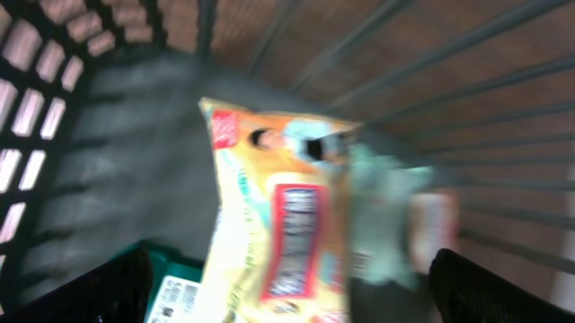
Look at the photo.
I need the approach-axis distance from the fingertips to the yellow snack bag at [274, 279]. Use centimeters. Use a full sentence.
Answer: Moving straight along its axis, the tool tip reaches the level of the yellow snack bag at [274, 279] after 8.0 cm.
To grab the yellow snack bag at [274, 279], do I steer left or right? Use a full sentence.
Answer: With respect to the fingers, the yellow snack bag at [274, 279] is located on the left.
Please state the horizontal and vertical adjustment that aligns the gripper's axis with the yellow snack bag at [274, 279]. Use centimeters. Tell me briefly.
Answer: You'd move 1.0 cm left and 9.6 cm down.
